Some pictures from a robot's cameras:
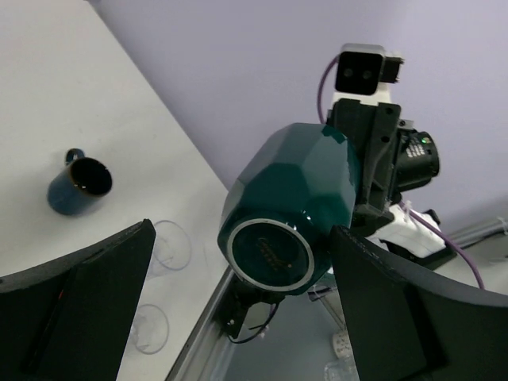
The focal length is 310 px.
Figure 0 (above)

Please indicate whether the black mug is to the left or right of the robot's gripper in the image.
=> left
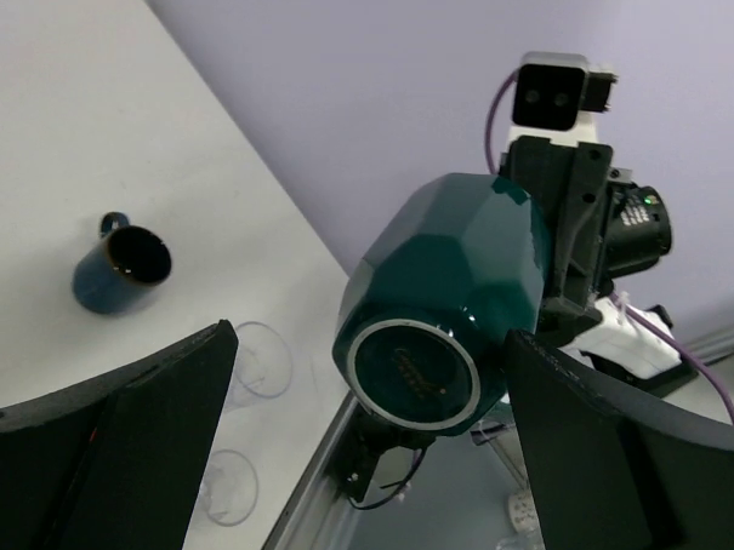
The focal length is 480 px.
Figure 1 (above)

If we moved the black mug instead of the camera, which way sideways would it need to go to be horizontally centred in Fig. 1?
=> right
